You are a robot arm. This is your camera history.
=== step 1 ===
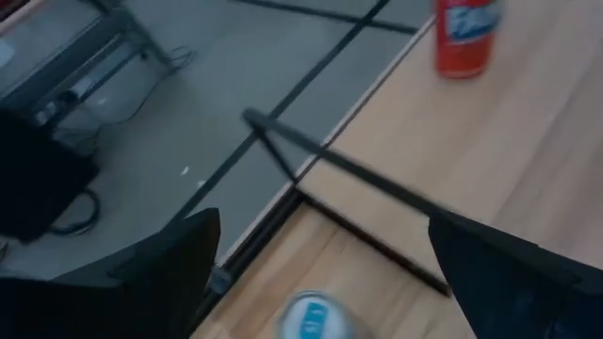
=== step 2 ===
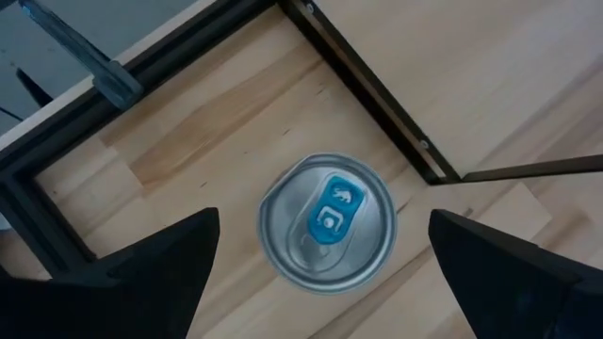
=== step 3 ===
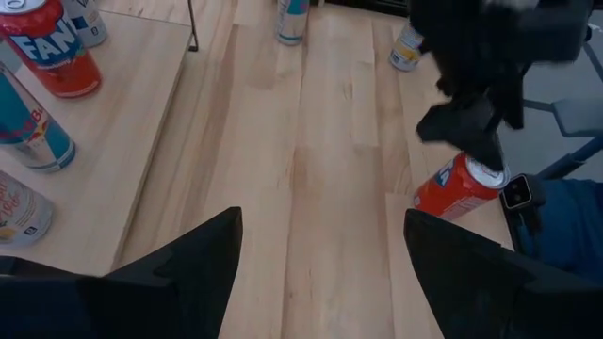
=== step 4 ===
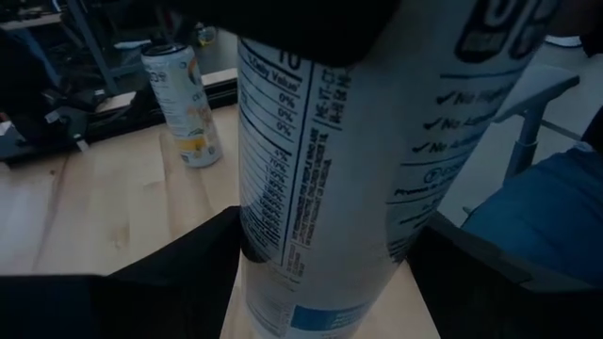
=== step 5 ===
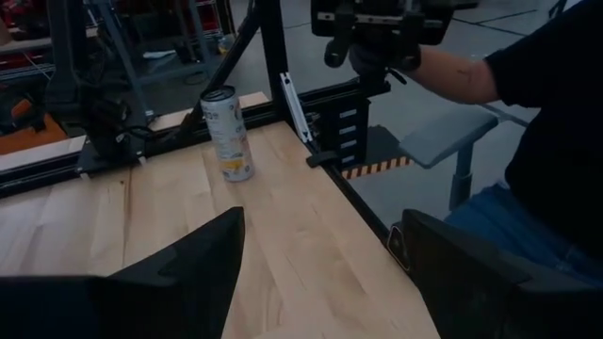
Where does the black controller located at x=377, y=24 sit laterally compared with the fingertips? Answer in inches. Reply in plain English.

About 3.0 inches to the right.

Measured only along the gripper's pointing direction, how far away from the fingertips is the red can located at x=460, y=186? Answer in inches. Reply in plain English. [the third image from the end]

That'd be 9.3 inches.

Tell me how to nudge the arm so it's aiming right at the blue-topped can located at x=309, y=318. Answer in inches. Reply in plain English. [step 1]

Slide 0.3 inches to the left and 4.1 inches down.

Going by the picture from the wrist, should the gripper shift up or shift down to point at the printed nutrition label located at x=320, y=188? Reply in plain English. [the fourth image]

The gripper should go up.

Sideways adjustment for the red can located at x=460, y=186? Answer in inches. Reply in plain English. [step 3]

Best guess: 6.9 inches to the right.

